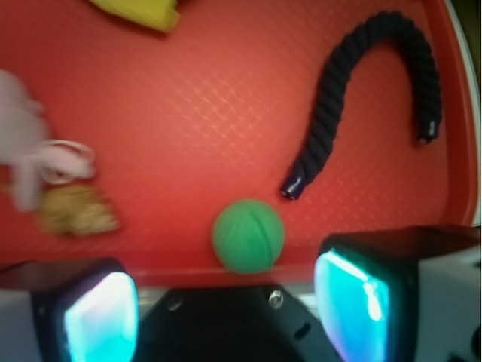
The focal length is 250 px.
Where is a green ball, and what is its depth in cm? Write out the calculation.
Position in the image: (248, 235)
Endpoints: (248, 200), (248, 274)
Apparent size = 274 - 200 = 74 px
Real size ≈ 4.2 cm
Depth = focal length × real size / apparent size = 250 × 4.2 / 74 = 14.2 cm
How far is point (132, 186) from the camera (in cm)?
15.7
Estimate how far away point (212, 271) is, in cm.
14.7
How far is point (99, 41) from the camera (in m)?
0.16
